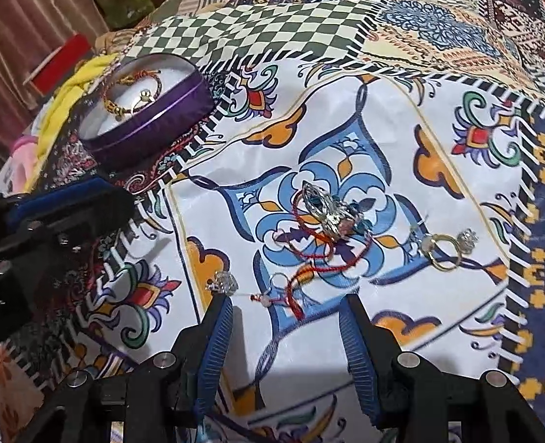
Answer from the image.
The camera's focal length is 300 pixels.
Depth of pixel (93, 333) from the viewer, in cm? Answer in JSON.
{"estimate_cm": 12.9}
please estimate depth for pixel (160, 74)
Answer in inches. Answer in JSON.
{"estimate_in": 8.4}
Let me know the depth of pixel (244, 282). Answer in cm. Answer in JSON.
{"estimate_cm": 13.4}
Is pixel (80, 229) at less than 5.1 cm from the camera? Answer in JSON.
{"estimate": false}
